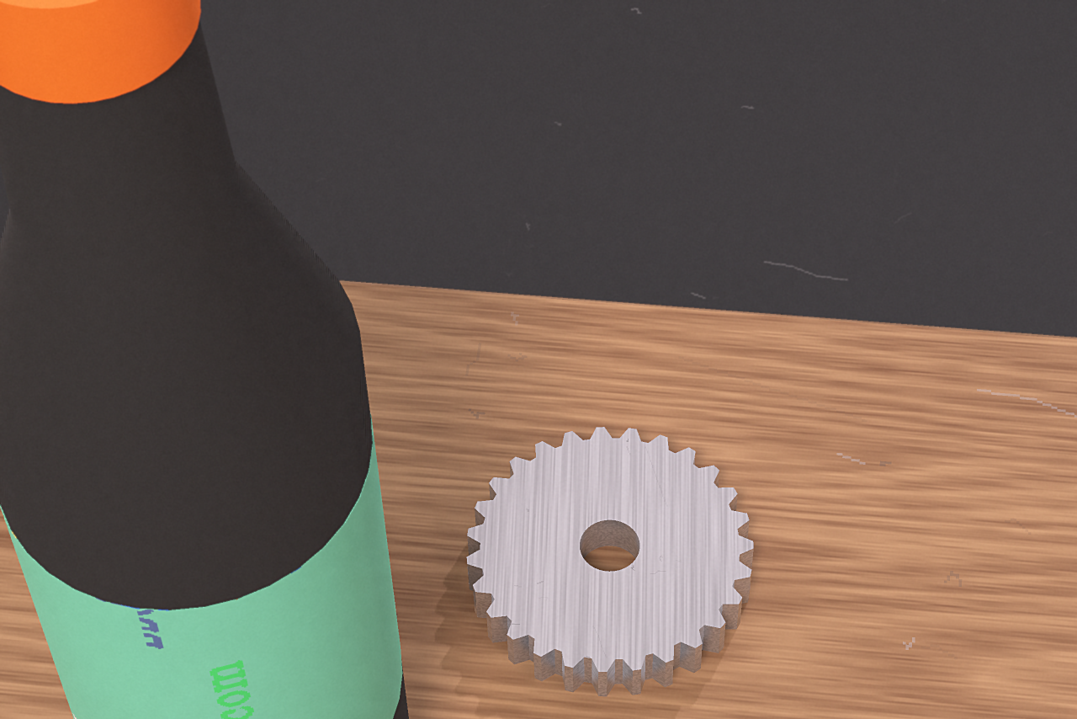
- the gear at <591, 604> camera distance: 0.516 metres
- pixel <217, 228> camera distance: 0.356 metres
- pixel <31, 2> camera distance: 0.311 metres
- pixel <341, 450> camera distance: 0.391 metres
- pixel <378, 428> camera distance: 0.554 metres
- pixel <325, 325> camera distance: 0.383 metres
